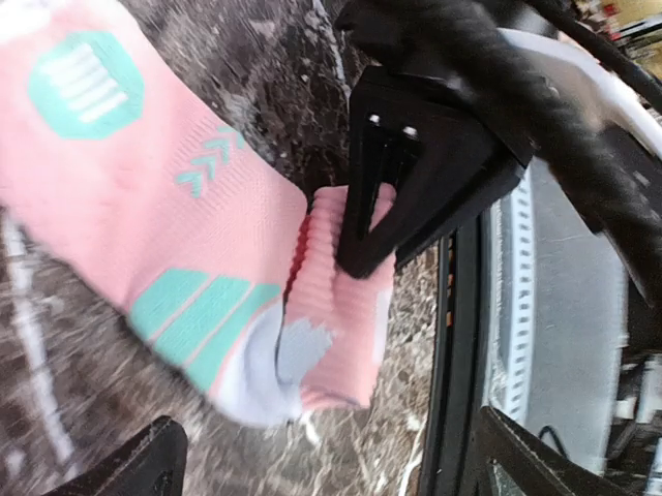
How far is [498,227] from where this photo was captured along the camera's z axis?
0.787 ft

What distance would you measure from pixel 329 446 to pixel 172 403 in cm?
8.2

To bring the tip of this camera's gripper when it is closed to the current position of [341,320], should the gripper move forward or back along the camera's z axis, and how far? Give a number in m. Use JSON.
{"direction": "forward", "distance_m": 0.044}

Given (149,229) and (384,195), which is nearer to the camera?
(149,229)

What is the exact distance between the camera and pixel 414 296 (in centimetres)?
19.6

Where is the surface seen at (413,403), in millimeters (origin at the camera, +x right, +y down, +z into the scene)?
(53, 90, 190)

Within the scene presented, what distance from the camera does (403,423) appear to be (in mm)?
186

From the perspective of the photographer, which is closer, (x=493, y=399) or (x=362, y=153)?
(x=362, y=153)

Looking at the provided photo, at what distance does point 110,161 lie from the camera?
114mm

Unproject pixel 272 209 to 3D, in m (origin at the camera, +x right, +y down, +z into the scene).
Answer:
(-0.021, -0.017, 0.148)

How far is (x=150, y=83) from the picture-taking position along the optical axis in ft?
0.411

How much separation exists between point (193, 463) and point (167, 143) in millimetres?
136

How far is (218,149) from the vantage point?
140 mm

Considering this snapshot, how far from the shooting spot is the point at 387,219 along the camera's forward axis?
5.17 inches

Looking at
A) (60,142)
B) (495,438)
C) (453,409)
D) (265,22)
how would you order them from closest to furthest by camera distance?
(495,438), (60,142), (265,22), (453,409)

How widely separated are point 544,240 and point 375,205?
0.224m

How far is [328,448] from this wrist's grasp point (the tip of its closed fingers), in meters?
0.083

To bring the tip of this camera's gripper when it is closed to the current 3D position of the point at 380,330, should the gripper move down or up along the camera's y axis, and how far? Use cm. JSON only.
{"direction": "up", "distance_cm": 2.2}

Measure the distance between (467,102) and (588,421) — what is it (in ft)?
1.626

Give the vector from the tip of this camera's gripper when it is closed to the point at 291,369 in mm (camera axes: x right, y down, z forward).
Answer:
(-15, -8, 39)

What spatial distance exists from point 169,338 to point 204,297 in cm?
2.0

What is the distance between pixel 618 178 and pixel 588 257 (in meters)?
0.382

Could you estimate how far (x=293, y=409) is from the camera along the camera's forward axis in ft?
0.446

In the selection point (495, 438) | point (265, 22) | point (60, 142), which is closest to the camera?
point (495, 438)

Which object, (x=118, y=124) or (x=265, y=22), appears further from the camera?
(x=265, y=22)

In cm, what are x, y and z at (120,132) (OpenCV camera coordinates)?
(-7.7, -4.5, 11.6)

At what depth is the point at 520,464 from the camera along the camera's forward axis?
0.063m
